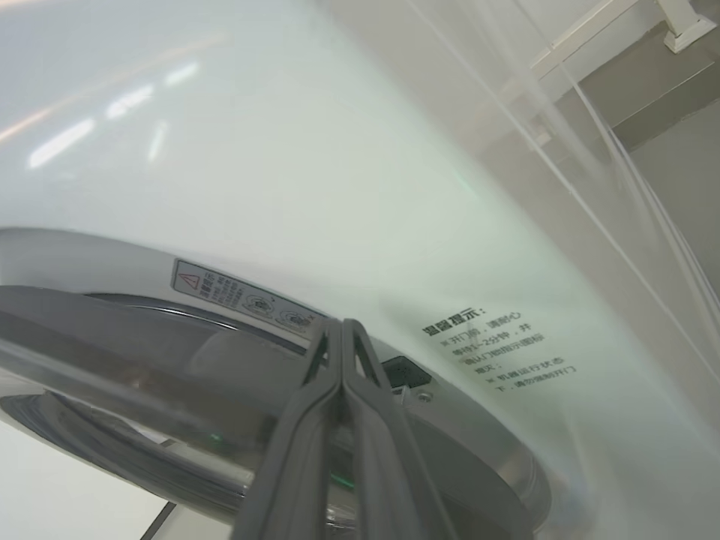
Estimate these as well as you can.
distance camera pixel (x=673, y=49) 70.3cm
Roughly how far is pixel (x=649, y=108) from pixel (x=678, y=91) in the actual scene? 4.8cm
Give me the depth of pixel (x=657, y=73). 71.8cm
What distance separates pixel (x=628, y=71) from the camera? 75.2cm
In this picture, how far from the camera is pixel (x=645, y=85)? 73.2cm
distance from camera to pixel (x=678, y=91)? 69.3cm
